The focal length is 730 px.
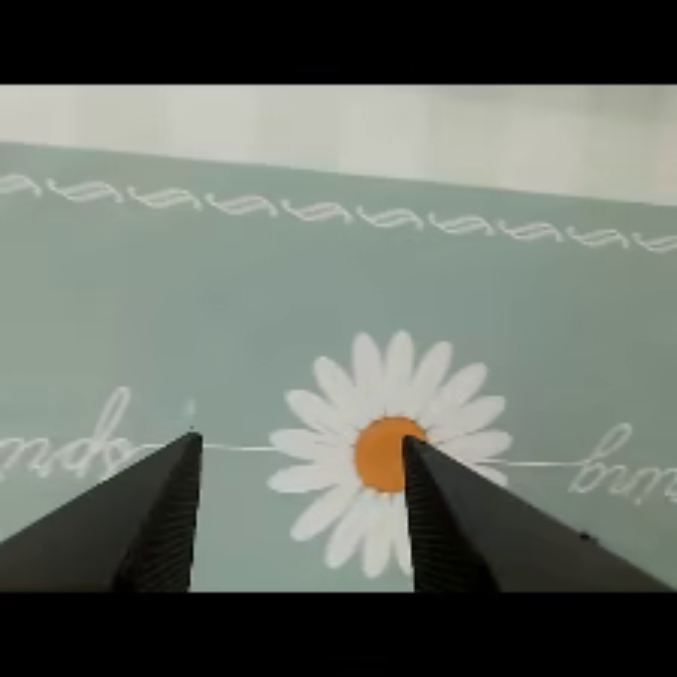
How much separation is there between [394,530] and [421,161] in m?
0.176

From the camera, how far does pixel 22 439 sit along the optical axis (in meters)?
0.326

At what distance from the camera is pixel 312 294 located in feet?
1.109

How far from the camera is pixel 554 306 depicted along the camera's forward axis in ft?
1.162

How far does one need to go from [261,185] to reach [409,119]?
0.075 metres

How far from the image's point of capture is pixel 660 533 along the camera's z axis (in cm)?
37.4

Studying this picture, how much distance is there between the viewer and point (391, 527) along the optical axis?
0.352 m

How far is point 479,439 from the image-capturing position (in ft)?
1.166

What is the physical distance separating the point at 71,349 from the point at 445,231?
0.594 ft

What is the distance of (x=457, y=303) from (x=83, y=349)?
0.575 feet

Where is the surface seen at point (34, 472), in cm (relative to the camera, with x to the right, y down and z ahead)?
(-12.7, 5.6, 32.8)

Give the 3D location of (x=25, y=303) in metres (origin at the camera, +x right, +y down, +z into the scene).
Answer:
(-0.128, -0.021, 0.322)

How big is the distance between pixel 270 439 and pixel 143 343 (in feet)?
0.242

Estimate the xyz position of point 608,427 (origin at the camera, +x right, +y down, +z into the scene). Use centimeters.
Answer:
(14.7, 3.9, 36.4)

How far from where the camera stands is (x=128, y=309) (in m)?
0.328

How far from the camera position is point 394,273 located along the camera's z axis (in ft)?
1.123

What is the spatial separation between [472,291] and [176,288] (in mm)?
140

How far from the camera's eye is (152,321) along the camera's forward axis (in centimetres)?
33.0
